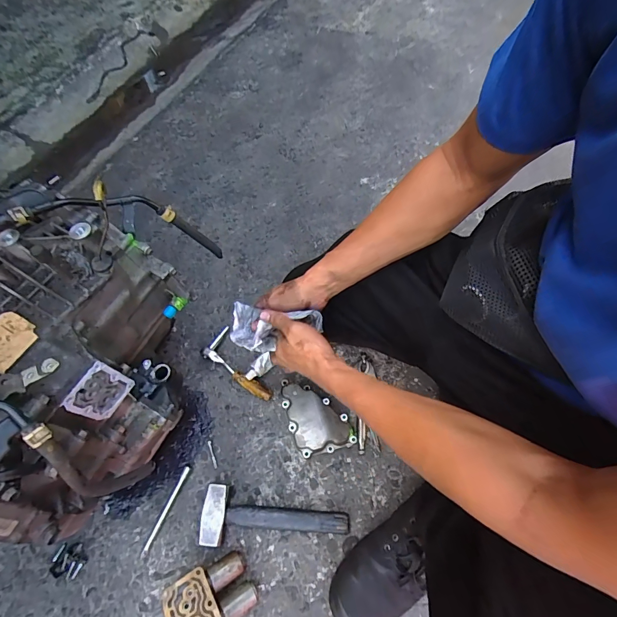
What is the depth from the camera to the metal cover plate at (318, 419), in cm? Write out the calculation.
Opposite edges: (283, 379), (308, 458)
Physical size across the line of sight ≈ 15.9 cm
Apparent size = sqrt((308 - 283)^2 + (458 - 379)^2) = 83 px
Focal length ≈ 360 px
Depth = focal length * physical size / apparent size = 360 * 15.9 / 83 = 69.0 cm
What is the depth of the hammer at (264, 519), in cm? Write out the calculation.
Opposite edges: (200, 517), (349, 517)
Physical size across the line of sight ≈ 25.6 cm
Apparent size = 349 - 200 = 149 px
Depth = focal length * physical size / apparent size = 360 * 25.6 / 149 = 61.9 cm
